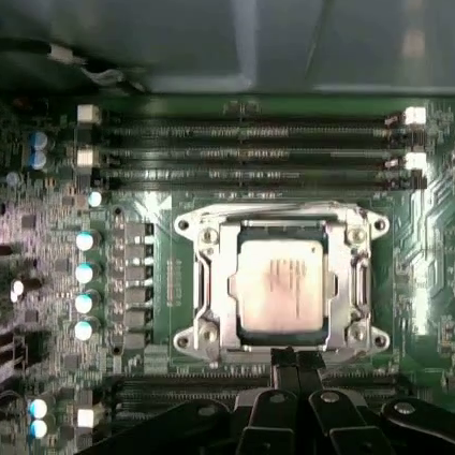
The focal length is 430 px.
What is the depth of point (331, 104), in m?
0.205
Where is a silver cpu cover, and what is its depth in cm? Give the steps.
Location: (283, 267)
Opposite edges: (193, 282), (369, 282)
Size in the image = 369 - 193 = 176 px
True size: about 8.2 cm
Depth = focal length * true size / size in the image = 430 * 8.2 / 176 = 20.0 cm
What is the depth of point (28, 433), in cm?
20.0
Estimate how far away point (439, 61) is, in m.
0.169
